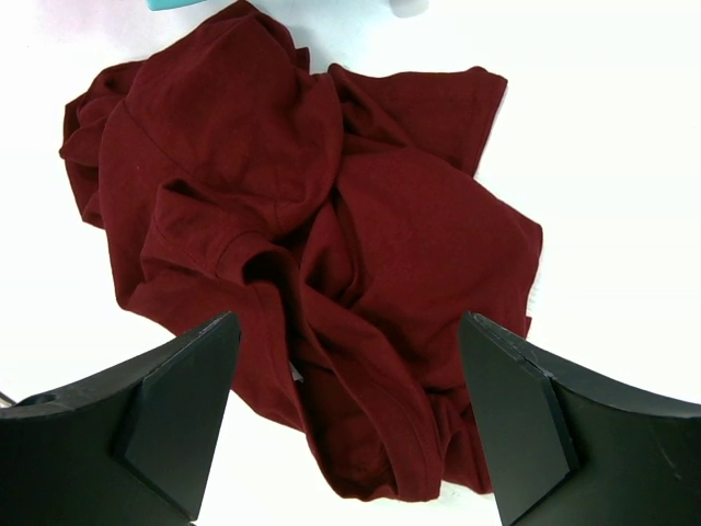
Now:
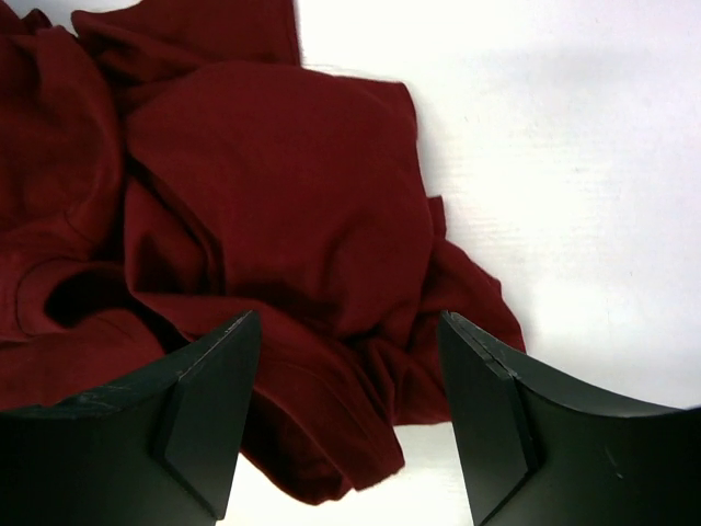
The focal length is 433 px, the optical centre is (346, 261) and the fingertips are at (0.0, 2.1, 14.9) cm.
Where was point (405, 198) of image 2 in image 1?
[514, 310]
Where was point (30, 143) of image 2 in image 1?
[272, 143]
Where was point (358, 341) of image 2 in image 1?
[433, 393]
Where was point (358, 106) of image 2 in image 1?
[510, 232]
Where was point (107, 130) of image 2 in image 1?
[332, 164]
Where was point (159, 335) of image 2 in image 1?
[286, 317]
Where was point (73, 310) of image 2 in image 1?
[249, 273]
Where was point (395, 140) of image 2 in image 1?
[524, 267]
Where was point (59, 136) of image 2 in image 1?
[294, 148]
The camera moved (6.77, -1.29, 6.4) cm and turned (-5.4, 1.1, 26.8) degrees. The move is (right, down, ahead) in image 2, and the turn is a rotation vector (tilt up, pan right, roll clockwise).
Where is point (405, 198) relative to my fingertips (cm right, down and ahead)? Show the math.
In image 1: (514, 310)
Lens distortion: small
With the camera's turn undone = (514, 310) rotated by (5.4, -1.1, -26.8) degrees = (500, 192)
Parallax in x = 500 - 405 = 95 px
Pixels from centre = 500 - 346 = 154 px
Depth = (focal length * move right - pixels from centre * move ahead) / parallax = (433 * 6.77 - 154 * 6.4) / 95 = (2931.41 - 985.6) / 95 = 1945.81 / 95 = 20.5 cm
Right of the camera = (x - centre x) * depth / focal length = (405 - 346) * 20.5 / 433 = 2.8 cm
Down from the camera = (y - centre y) * depth / focal length = (198 - 261) * 20.5 / 433 = -3.0 cm
Offset = (right, down, depth) - fingertips = (2.8, -3.0, 20.5) - (0.0, 2.1, 14.9) = (2.8, -5.1, 5.6) cm
Between the fingers? no
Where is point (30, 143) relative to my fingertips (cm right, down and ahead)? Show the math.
In image 1: (272, 143)
Lens distortion: small
With the camera's turn undone = (272, 143) rotated by (5.4, -1.1, -26.8) degrees = (205, 149)
Parallax in x = 205 - 30 = 175 px
Pixels from centre = 205 - 346 = -141 px
Depth = (focal length * move right - pixels from centre * move ahead) / parallax = (433 * 6.77 - (-141) * 6.4) / 175 = (2931.41 - (-902.4)) / 175 = 3833.81 / 175 = 21.9 cm
Right of the camera ≈ -16.3 cm
Down from the camera ≈ -6.1 cm
Offset = (right, down, depth) - fingertips = (-16.3, -6.1, 21.9) - (0.0, 2.1, 14.9) = (-16.3, -8.2, 7.0) cm
Between the fingers? no
